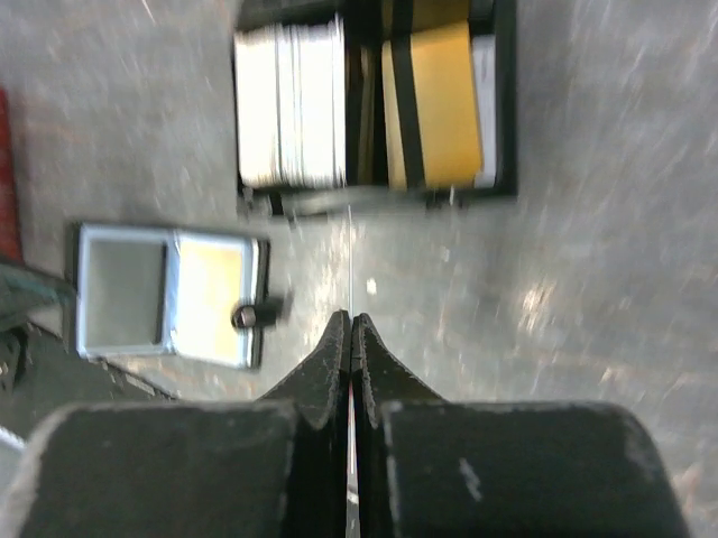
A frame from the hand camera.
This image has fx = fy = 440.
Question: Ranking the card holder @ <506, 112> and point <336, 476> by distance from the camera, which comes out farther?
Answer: Looks like the card holder @ <506, 112>.

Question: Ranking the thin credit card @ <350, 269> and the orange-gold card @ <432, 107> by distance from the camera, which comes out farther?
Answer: Looks like the thin credit card.

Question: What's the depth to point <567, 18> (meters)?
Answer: I'd estimate 0.259 meters.

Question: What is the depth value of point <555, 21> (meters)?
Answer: The depth is 0.261 meters.

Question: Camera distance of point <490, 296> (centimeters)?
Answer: Close to 28.6 centimeters.

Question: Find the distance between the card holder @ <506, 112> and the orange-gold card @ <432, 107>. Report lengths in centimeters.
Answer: roughly 4.5 centimeters

